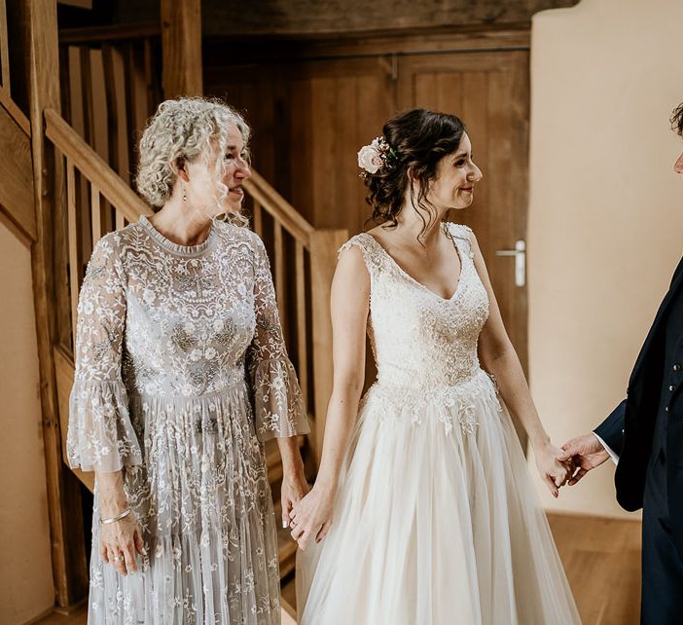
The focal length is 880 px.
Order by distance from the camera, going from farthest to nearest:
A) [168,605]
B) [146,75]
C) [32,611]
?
[146,75]
[32,611]
[168,605]

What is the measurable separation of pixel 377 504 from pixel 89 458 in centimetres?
68

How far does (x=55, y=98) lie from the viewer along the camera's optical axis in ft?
9.74

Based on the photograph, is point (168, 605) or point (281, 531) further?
point (281, 531)

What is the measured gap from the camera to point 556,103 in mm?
4183

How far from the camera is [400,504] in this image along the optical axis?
2076 millimetres

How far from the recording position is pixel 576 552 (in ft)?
12.6

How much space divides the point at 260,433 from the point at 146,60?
97.8 inches

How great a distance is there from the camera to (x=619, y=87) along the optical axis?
4.06 meters

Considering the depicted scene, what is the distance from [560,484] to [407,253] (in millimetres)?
737

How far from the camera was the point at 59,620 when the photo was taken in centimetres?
311

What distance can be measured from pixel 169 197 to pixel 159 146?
0.39 ft

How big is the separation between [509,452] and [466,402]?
201 millimetres

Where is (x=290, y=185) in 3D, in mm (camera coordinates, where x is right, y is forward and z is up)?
(-276, 4732, 687)

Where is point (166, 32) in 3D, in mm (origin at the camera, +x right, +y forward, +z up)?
(-705, 3526, 1129)

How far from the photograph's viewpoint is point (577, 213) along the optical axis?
4.21 meters

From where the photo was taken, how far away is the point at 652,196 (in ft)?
13.3

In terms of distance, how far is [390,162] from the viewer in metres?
2.21

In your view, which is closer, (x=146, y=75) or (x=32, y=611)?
(x=32, y=611)

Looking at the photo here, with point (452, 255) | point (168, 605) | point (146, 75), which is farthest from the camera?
point (146, 75)

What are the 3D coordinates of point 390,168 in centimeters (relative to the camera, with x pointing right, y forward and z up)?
(12, 222, 36)

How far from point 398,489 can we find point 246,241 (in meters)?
0.70

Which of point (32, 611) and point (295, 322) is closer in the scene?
point (32, 611)
